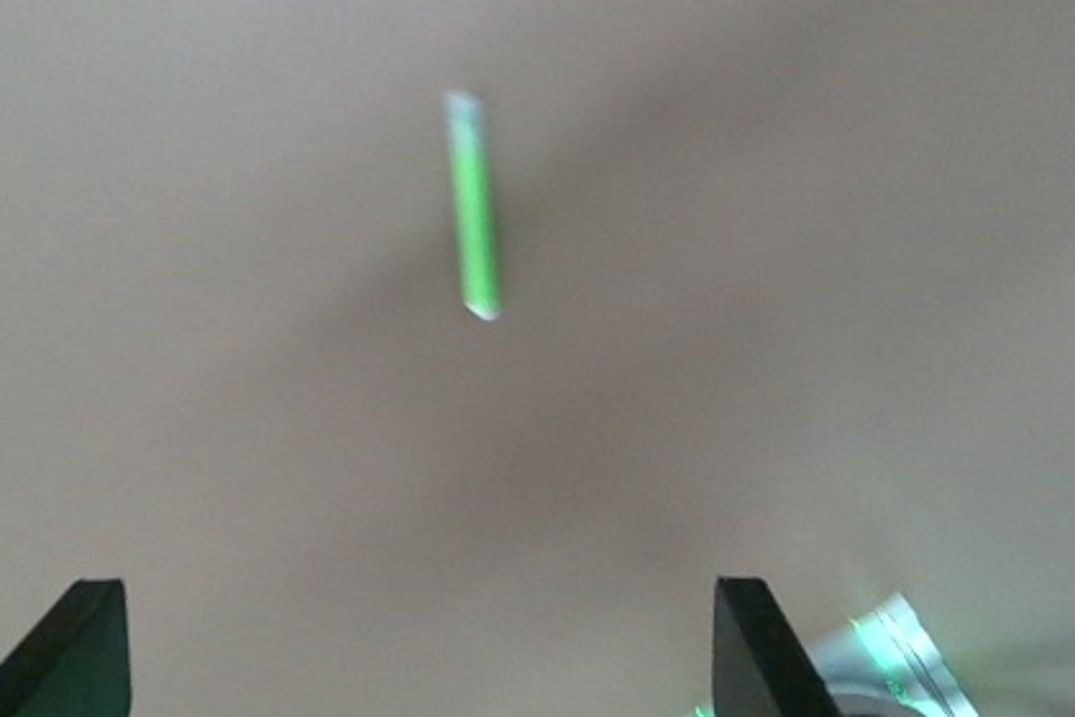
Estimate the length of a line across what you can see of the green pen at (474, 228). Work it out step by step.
Actual span ≈ 13.2 cm
Opposite edges: (463, 94), (483, 318)
Span in pixels = sqrt((483 - 463)^2 + (318 - 94)^2) = 225 px
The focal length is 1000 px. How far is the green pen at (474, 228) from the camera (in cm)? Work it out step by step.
Distance from the camera = focal length * actual span / span in pixels = 1000 * 13.2 / 225 = 58.7 cm
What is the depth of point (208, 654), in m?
0.656
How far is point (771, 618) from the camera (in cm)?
13.4
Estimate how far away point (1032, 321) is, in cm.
61.6
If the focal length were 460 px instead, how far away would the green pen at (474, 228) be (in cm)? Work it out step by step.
Distance from the camera = focal length * actual span / span in pixels = 460 * 13.2 / 225 = 27.0 cm
